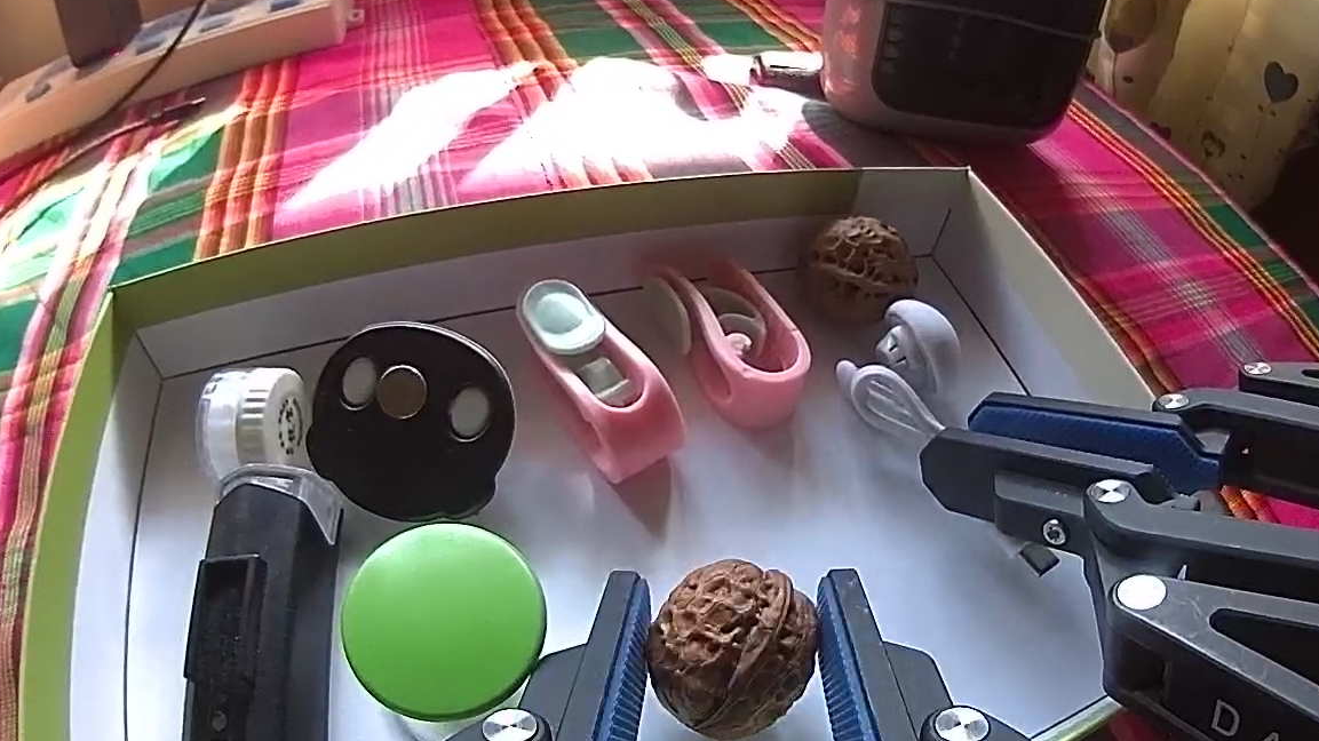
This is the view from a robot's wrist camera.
From the viewpoint of someone standing in front of the camera but facing away from the lens, on which side, left or right, does the walnut sit relative to the white cap @ (256, 419)?
[1] left [2] right

[2] right

A point further along the ray from the black disc past the walnut lies on which side of the walnut, left or right?
[1] right [2] left

[1] right

To tow the green lid toward the nearer side edge of the picture, do you pull it right?
[1] no [2] yes

[1] no

